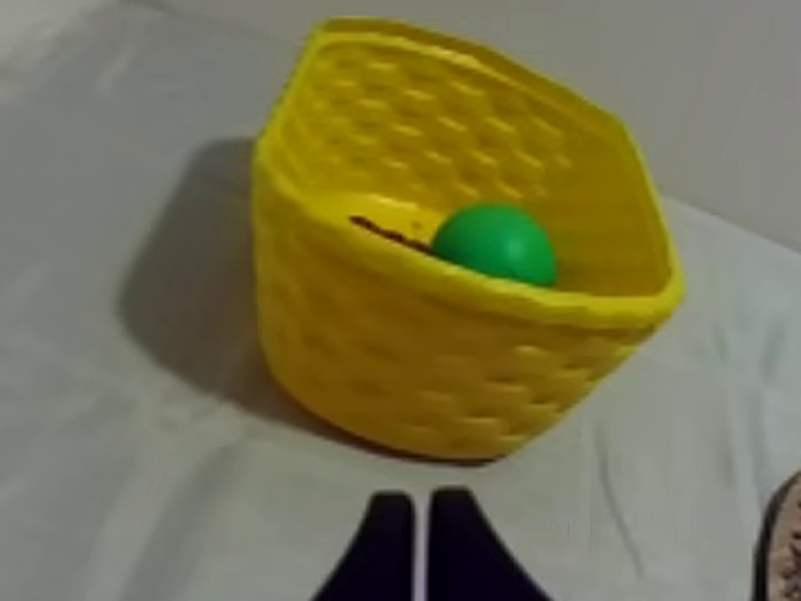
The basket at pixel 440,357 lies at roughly 33 cm from the camera.
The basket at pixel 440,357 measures 16 cm across.
